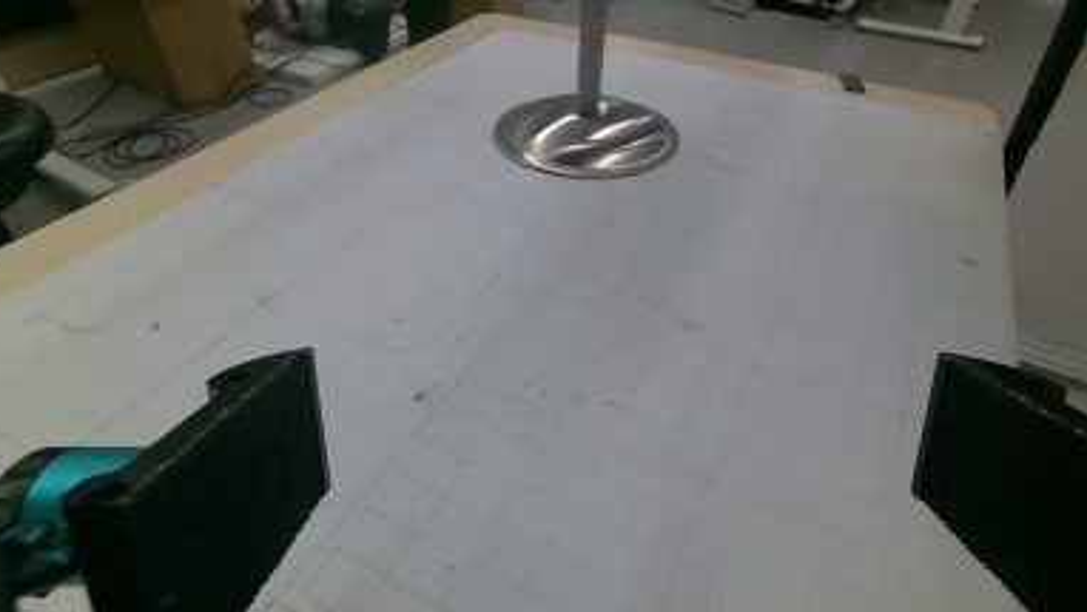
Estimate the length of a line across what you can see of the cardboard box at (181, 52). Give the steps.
True span ≈ 51.7 cm
Endpoints: (98, 52), (248, 52)
Span in the image = 248 - 98 = 150 px
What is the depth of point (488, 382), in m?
0.301
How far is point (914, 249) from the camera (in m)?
0.394
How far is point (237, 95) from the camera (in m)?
2.106
